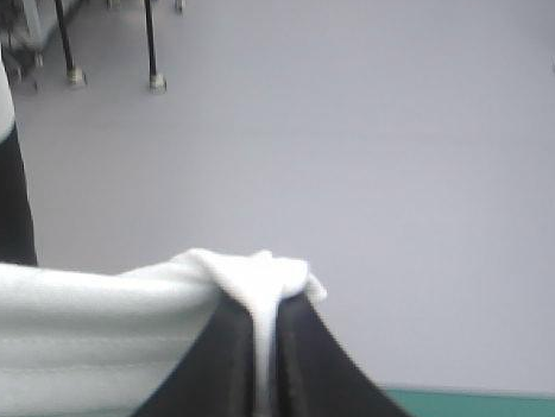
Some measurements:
Q1. In this picture, how far from the camera is the surface at x=241, y=55? A rough figure will do. Tell me briefly.
A1. The surface at x=241, y=55 sits about 2.7 m away.

Q2. What distance separates the surface at x=313, y=156 from the camera? A rough figure will do. Tell me briefly.
A2. Looks like 2.1 m.

Q3. the camera and the surface at x=79, y=126 less than 1.1 m apart? Reply YES or NO.
A3. NO

Q4. the surface at x=345, y=222 or the surface at x=366, y=379 nearer to camera
Tell me briefly.
A4. The surface at x=366, y=379 is nearer the lens.

Q5. depth of the surface at x=422, y=106
A rough figure will do. Tell me briefly.
A5. Maybe 2.4 m.

Q6. Could you estimate how far the surface at x=401, y=299 is from the camera? A rough figure will do. Tell me briefly.
A6. Approximately 1.6 m.

